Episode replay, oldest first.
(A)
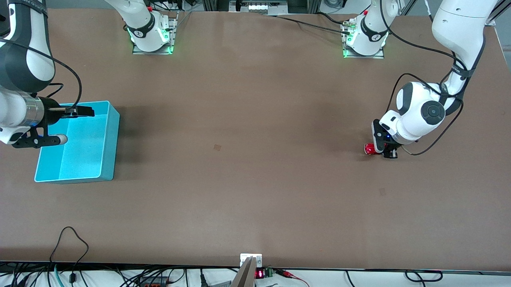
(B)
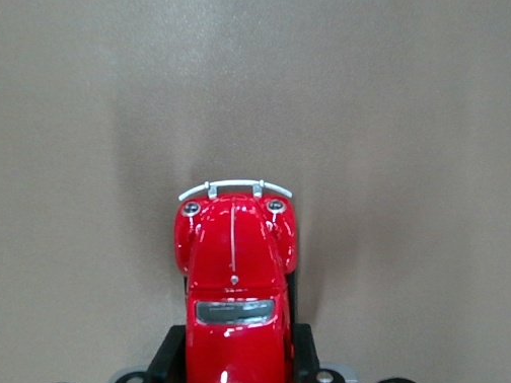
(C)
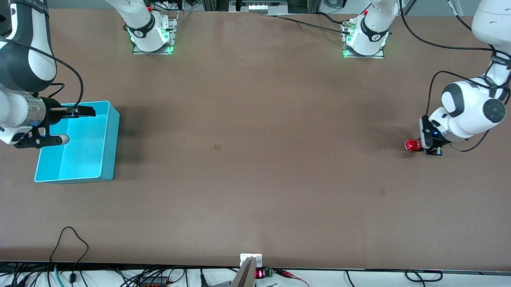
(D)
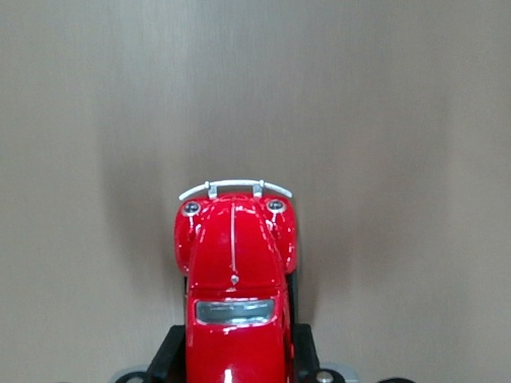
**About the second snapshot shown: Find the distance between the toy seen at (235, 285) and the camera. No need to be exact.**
About 131 mm.

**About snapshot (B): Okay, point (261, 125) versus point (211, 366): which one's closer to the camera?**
Point (211, 366).

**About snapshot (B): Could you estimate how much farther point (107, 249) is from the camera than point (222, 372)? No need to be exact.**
About 36 mm.

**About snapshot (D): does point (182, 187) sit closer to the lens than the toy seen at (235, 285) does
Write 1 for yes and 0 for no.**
0

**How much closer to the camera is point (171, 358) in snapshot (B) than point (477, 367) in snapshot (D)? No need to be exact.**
30 mm.

